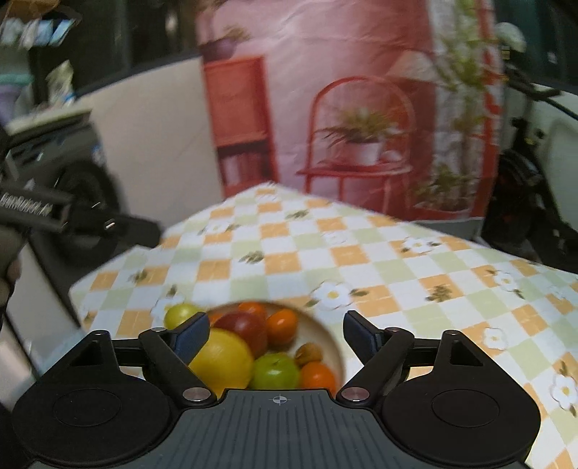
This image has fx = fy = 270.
Query: Is the bowl at pixel (334, 348) nearer to the point the photo was taken from than the spot at pixel (334, 26)?
Options: No | Yes
Result: Yes
Query: From this vantage point, how far off is the spot at pixel (467, 327)?
Options: 15.8 centimeters | 26.9 centimeters
Result: 26.9 centimeters
Query: Which is the more distant of the spot at pixel (288, 374) and the spot at pixel (231, 112)?
Options: the spot at pixel (288, 374) | the spot at pixel (231, 112)
Result: the spot at pixel (231, 112)
Query: How far into the scene is the spot at pixel (137, 163), counting from the camera?
Options: 115.7 centimeters | 74.8 centimeters
Result: 115.7 centimeters
Query: Estimate depth: the spot at pixel (180, 266).
Options: 76.1 centimeters | 44.4 centimeters
Result: 44.4 centimeters
Query: how far apart the spot at pixel (137, 163) and the bowl at pixel (334, 348)
Options: 128.6 centimeters | 46.0 centimeters | 76.9 centimeters
Result: 128.6 centimeters
